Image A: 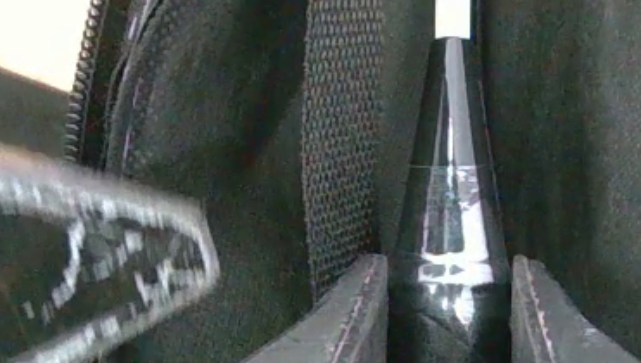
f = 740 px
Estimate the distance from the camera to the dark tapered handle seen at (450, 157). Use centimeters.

13.8 centimetres.

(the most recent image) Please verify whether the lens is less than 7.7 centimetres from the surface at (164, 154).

No.

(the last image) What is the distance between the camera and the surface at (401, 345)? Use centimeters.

13.1 centimetres.

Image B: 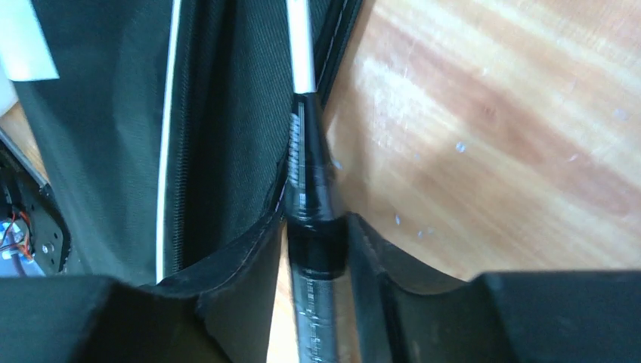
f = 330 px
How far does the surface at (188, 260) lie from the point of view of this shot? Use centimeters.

18.9 centimetres.

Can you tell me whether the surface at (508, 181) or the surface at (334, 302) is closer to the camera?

The surface at (508, 181).

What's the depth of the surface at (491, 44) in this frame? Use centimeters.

10.7 centimetres.

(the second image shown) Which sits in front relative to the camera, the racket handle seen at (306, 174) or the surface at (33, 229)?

The racket handle seen at (306, 174).

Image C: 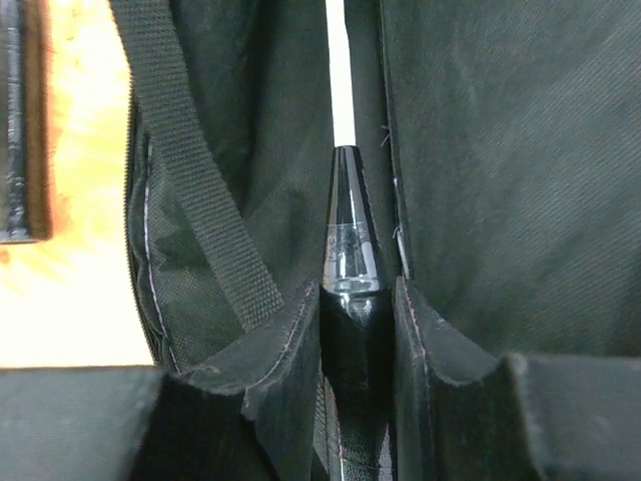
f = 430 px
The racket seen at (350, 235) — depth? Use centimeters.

13.8 centimetres.

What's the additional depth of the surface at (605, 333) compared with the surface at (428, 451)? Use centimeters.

12.4 centimetres.

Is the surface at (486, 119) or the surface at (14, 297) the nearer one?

The surface at (486, 119).

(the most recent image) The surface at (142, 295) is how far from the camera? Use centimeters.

19.6 centimetres.

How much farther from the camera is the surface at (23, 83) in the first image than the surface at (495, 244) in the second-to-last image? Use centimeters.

2.8 centimetres.

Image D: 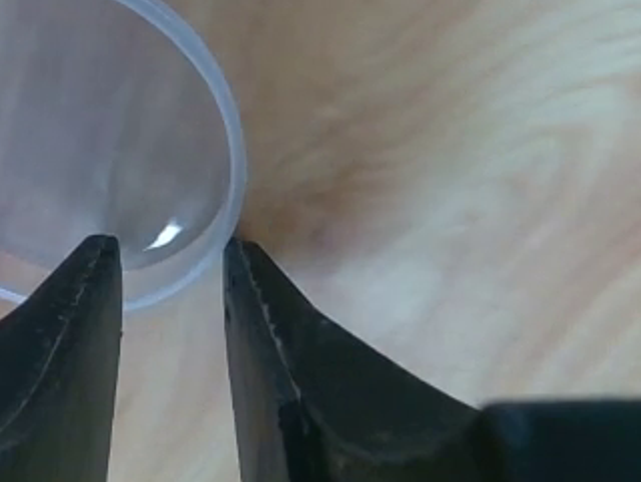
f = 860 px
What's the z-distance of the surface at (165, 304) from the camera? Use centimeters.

15.9 centimetres.

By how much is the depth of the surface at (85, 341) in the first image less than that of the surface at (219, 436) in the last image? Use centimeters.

7.5 centimetres.

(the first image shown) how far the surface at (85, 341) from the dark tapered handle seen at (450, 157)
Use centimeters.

6.9 centimetres.

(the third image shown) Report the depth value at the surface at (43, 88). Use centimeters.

30.9 centimetres.

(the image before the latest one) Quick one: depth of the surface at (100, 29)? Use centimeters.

30.3 centimetres.

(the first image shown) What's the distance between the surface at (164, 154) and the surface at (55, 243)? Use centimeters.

4.0 centimetres.

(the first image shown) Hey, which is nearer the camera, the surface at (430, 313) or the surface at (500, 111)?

The surface at (430, 313).

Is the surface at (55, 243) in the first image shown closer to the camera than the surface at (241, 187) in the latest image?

Yes.

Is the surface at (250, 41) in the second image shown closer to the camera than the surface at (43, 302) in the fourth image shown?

No.

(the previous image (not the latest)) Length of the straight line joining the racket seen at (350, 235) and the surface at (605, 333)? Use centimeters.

13.8 centimetres.

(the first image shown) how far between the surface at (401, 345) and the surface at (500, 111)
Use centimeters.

8.2 centimetres.

